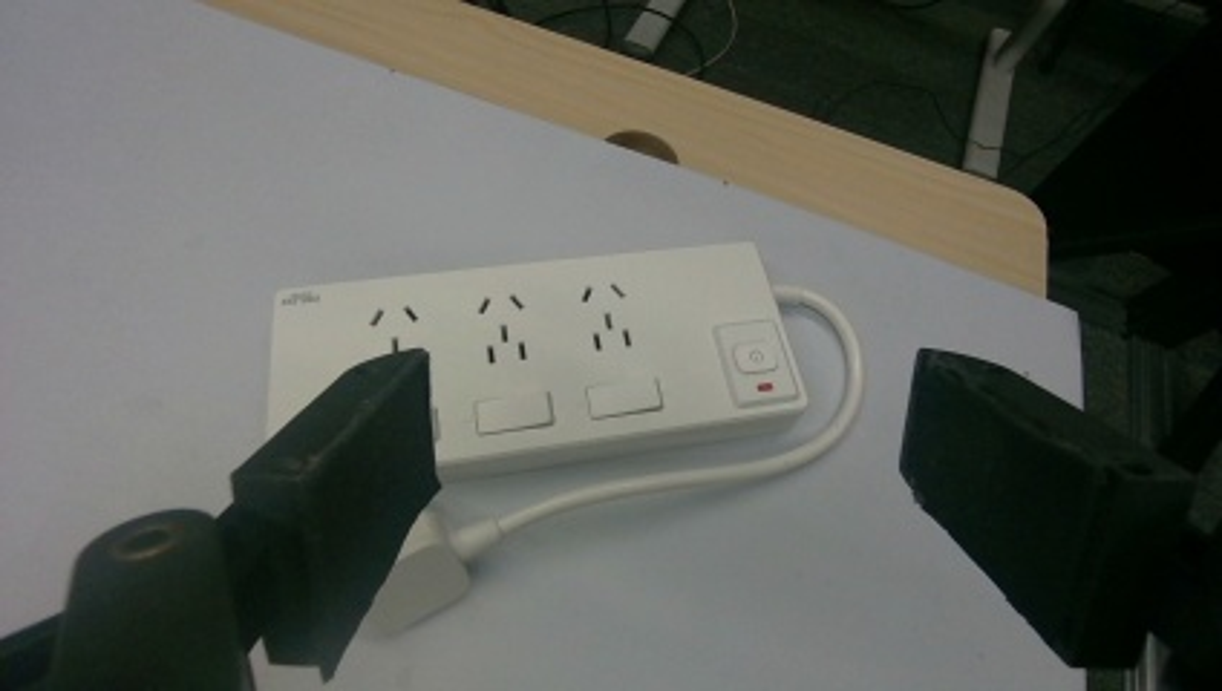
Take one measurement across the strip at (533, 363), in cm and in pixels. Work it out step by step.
Physical span ≈ 8.6 cm
Endpoints: (524, 266), (543, 464)
Apparent span = √((543 - 524)² + (464 - 266)²) = 199 px
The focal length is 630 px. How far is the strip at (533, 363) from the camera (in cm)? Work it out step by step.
Distance from the camera = focal length × physical span / apparent span = 630 × 8.6 / 199 = 27.2 cm
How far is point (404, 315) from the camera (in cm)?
26.0
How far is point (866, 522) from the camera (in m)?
0.264
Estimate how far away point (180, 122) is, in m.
0.326
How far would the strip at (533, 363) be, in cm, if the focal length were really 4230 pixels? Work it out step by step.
Distance from the camera = focal length × physical span / apparent span = 4230 × 8.6 / 199 = 182.8 cm
